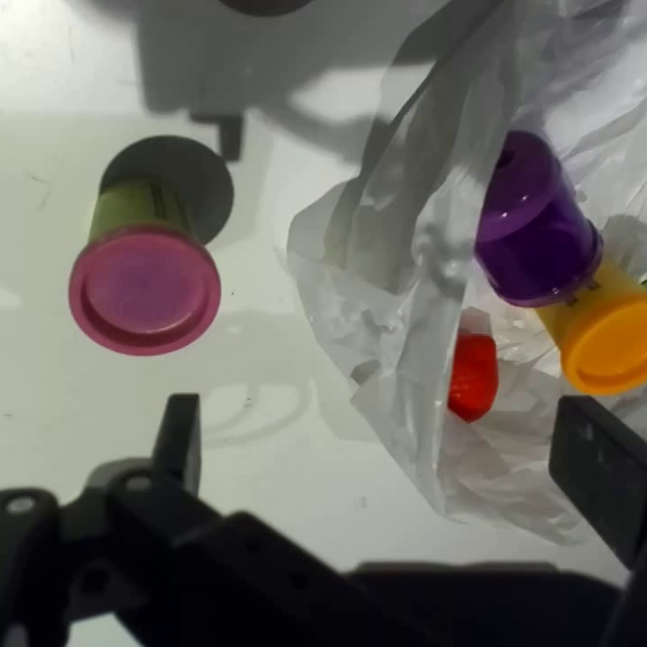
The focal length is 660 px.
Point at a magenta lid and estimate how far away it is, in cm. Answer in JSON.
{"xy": [146, 279], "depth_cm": 22.0}
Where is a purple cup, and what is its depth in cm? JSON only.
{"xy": [537, 239], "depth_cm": 25.0}
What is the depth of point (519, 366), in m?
0.34
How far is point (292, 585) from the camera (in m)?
0.08
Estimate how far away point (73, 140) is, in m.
0.24
